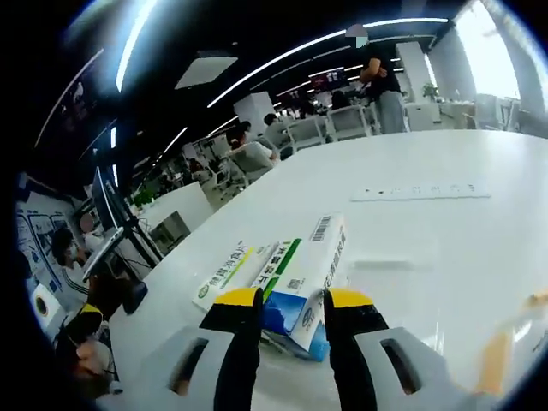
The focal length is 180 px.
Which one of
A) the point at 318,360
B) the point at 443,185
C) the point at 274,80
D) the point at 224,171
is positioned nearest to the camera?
the point at 318,360

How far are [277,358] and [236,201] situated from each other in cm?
53.9

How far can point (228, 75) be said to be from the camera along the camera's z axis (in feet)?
9.73

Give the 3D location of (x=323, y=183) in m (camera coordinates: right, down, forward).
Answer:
(0.082, -0.068, 0.481)

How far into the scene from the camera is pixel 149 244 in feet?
3.27

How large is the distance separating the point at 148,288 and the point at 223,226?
280 mm

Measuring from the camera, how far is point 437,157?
36.8 centimetres

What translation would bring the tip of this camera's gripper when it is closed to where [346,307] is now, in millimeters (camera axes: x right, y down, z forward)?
(16, -5, -48)

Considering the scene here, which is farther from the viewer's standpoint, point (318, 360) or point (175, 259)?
point (175, 259)

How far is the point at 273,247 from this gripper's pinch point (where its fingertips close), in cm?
9.4

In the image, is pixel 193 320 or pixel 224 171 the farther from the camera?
pixel 224 171

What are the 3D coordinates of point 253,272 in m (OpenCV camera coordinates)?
(-0.042, 0.069, 0.186)

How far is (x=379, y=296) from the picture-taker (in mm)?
164

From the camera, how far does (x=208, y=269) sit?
0.32 metres

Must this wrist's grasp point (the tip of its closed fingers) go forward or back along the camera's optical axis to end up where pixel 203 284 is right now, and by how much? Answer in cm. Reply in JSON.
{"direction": "forward", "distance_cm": 5.8}

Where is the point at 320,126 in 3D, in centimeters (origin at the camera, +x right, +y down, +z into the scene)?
(38.7, -114.0, 230.4)

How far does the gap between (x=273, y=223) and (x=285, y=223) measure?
3.0 cm

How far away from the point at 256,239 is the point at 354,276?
0.21 metres

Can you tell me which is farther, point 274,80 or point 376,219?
point 274,80

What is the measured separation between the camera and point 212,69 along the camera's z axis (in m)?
2.27

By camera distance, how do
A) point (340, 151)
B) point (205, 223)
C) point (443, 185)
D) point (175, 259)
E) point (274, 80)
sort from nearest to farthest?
point (443, 185) → point (175, 259) → point (205, 223) → point (340, 151) → point (274, 80)

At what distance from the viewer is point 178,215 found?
1.59 m

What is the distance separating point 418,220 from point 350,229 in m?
0.11

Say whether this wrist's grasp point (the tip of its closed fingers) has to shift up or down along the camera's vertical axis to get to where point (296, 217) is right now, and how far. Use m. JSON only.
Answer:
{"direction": "up", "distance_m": 0.037}

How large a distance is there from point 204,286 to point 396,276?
22.4cm

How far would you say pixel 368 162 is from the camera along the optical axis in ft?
1.65

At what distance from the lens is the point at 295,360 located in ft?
0.43
